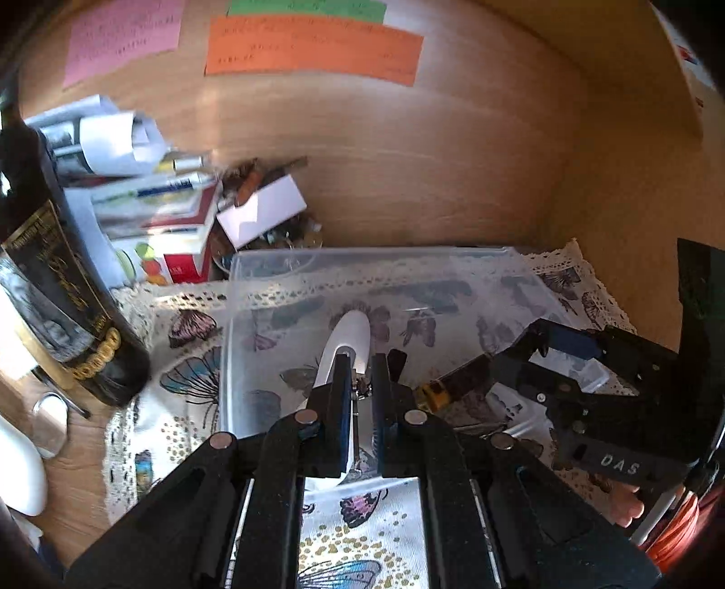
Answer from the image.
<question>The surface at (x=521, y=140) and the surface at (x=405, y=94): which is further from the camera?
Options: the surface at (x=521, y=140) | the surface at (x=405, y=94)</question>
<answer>the surface at (x=521, y=140)</answer>
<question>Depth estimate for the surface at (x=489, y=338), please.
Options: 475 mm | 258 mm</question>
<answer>258 mm</answer>
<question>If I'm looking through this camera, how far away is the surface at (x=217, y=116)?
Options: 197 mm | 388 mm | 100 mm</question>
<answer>197 mm</answer>
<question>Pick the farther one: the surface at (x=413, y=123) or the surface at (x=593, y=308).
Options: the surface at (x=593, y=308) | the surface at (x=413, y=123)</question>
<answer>the surface at (x=593, y=308)</answer>
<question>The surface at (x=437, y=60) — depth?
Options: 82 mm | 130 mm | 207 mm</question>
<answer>207 mm</answer>
